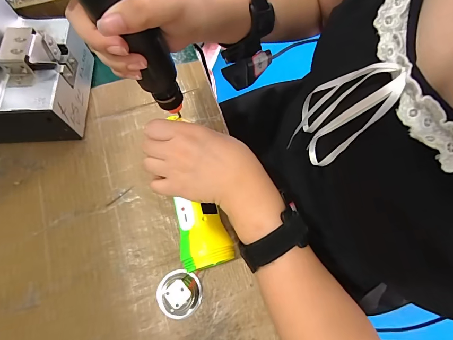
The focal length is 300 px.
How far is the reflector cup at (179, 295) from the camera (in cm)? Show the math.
Endpoints: (179, 269), (179, 320)
Actual size ≈ 5.0 cm
Size in the image = 320 - 269 = 51 px
Depth = focal length · actual size / size in the image = 300 · 5.0 / 51 = 29.4 cm
